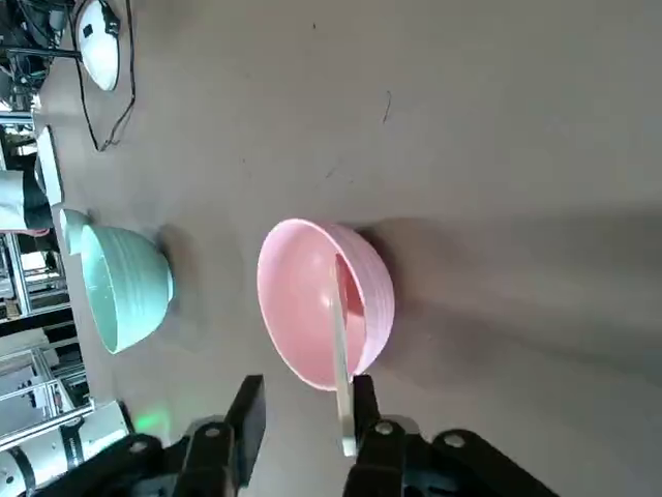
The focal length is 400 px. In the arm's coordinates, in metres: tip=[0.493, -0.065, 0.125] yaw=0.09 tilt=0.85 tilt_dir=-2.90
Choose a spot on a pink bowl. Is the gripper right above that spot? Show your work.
Pink bowl: pixel (300, 249)
Where the gripper would land: (343, 374)
Offset right in the picture ≈ -0.135 m
Offset up in the picture ≈ 0.018 m
Picture right, in the arm's axes = (cos(yaw), sin(yaw)) = (cos(0.09), sin(0.09)) = (0.996, 0.090)
Picture up, in the arm's axes = (-sin(yaw), cos(yaw)) = (-0.090, 0.996)
Move = offset right * picture right + offset up * picture up = -0.135 * (0.996, 0.090) + 0.018 * (-0.090, 0.996) = (-0.136, 0.006) m
Goal = tip + move = (0.493, -0.065) + (-0.136, 0.006) = (0.357, -0.059) m
Distance to move = sqrt((-0.136)^2 + 0.006^2) = 0.136 m
Lined up (within 0.02 m)? 0.136 >= 0.02, so no
